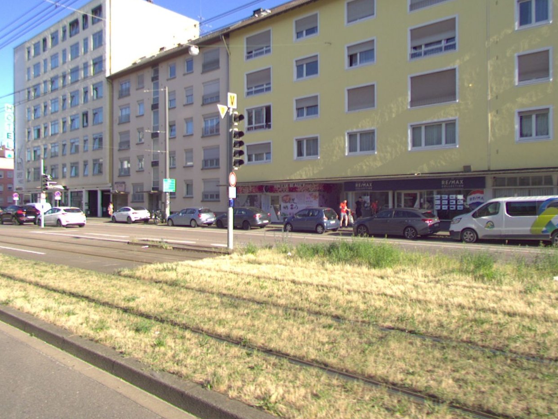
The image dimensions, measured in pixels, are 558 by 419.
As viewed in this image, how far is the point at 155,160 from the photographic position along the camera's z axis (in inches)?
1736

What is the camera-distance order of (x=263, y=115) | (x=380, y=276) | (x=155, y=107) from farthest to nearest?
1. (x=155, y=107)
2. (x=263, y=115)
3. (x=380, y=276)

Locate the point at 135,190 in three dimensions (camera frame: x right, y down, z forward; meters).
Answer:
(-14.84, -1.98, 46.45)

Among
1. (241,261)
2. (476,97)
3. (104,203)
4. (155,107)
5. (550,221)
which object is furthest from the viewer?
(104,203)

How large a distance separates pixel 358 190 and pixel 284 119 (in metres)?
8.22

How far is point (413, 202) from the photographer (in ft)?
104

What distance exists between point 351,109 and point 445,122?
6.44 meters

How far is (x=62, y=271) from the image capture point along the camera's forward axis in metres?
9.98

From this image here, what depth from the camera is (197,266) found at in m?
11.0

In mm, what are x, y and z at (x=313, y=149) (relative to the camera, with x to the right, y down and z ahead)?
(2470, -4146, 31881)

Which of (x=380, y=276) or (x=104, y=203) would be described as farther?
(x=104, y=203)

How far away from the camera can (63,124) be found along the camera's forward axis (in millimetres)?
56709

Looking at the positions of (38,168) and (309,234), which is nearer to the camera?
(309,234)

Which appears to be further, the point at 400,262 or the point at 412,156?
the point at 412,156

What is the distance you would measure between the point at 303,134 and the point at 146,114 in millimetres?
20199

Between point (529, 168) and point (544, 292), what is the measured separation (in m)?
17.8

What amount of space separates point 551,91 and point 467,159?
495 centimetres

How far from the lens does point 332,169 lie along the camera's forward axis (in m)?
30.4

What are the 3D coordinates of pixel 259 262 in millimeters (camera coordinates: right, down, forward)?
(-506, 1291, 11419)

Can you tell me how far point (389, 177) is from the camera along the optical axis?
2759 centimetres

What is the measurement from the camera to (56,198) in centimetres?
5327

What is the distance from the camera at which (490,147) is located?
23810mm

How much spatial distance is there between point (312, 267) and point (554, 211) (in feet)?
42.4
